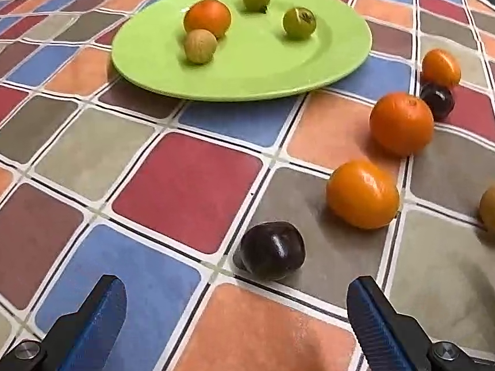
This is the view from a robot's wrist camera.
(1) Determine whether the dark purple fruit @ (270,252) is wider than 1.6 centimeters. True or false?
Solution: True.
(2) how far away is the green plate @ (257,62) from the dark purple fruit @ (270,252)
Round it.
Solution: About 17 centimeters.
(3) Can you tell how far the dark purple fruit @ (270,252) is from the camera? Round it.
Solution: About 15 centimeters.
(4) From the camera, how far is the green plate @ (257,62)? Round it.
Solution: About 27 centimeters.
